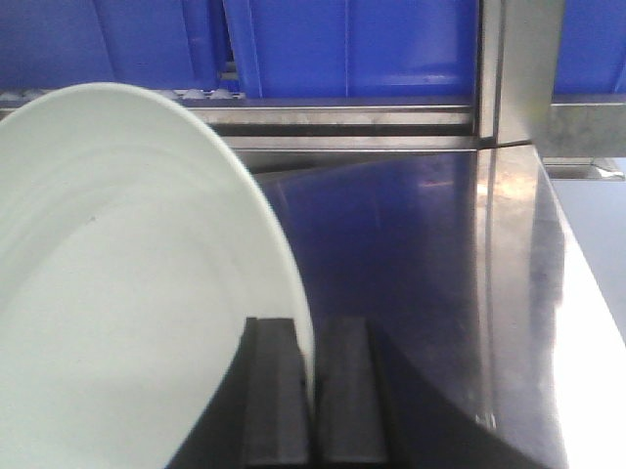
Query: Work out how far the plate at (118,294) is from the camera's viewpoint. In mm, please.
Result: Approximately 165 mm.
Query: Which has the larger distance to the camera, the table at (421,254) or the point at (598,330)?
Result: Probably the table at (421,254).
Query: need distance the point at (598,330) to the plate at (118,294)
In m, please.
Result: 0.304 m
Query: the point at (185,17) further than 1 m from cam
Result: No
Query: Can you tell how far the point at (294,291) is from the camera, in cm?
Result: 11.3 cm from the camera.
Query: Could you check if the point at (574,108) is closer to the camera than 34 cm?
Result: No
